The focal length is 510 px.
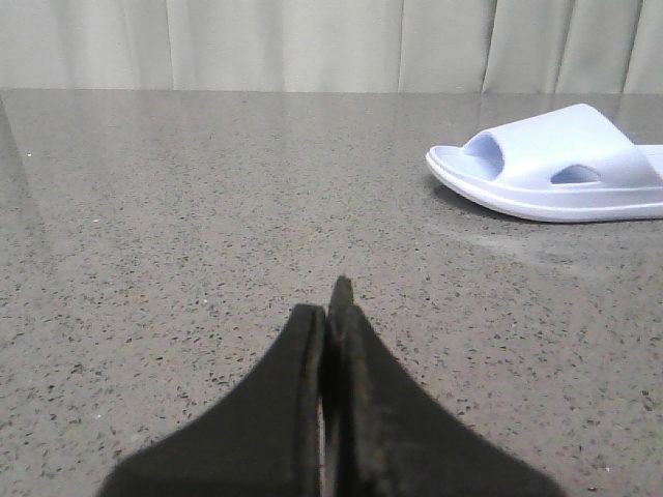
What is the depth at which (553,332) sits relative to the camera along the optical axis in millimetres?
242

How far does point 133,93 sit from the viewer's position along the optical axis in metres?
0.706

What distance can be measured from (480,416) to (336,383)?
0.117 m

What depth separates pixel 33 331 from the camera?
0.241m

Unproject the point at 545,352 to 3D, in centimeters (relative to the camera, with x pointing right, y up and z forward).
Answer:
(9.5, -5.7, 22.9)

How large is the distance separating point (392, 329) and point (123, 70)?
62.8cm

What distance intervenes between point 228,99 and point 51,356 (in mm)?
505

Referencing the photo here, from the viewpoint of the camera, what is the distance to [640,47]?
691mm

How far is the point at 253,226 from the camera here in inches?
13.44

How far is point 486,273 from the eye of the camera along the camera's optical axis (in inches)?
11.33

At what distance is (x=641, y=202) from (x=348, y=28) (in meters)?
0.462

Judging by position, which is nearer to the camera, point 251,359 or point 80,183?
point 251,359

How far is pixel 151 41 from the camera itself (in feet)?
2.280

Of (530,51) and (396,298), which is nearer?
(396,298)

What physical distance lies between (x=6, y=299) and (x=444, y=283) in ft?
0.756

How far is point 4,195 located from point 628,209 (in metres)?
0.447

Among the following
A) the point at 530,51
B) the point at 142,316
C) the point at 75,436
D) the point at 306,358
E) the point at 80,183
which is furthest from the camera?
the point at 530,51

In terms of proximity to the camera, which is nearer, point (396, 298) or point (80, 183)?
point (396, 298)

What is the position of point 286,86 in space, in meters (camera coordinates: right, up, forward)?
(-0.065, 0.197, 0.721)

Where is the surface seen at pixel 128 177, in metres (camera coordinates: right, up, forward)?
(-0.168, 0.040, 0.421)

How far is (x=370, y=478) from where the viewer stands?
61 millimetres

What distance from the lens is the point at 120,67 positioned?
28.02 inches

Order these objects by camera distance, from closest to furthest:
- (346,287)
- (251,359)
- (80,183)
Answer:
(346,287) → (251,359) → (80,183)
